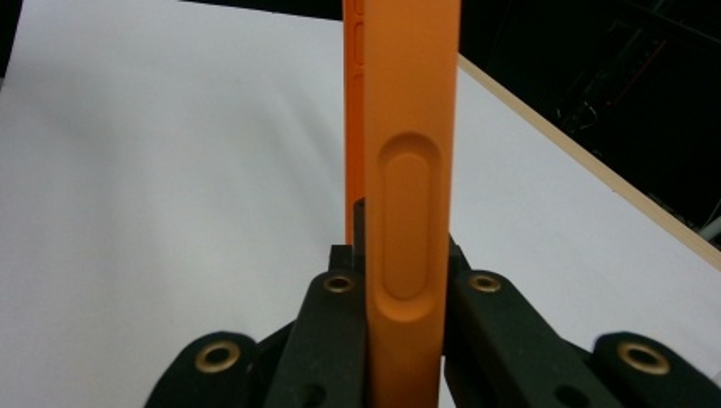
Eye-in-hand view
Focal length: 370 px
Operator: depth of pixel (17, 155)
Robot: 21.5cm
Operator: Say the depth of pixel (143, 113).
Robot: 27.3cm
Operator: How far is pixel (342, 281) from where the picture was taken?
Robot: 8.1cm
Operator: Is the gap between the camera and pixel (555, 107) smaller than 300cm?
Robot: yes
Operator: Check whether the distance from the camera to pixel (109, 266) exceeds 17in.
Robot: no
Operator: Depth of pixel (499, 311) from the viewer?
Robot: 6.7cm
